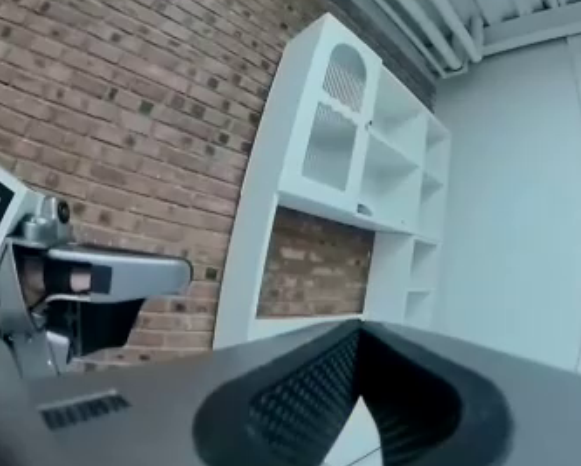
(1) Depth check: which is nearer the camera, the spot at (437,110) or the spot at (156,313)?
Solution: spot at (156,313)
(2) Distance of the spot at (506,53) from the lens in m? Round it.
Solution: 1.14
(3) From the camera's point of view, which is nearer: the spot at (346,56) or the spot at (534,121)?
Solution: spot at (346,56)
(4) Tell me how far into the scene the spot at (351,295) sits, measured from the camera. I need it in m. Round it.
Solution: 1.30
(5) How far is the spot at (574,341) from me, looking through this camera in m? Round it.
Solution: 0.76
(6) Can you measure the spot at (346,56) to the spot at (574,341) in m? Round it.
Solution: 1.65
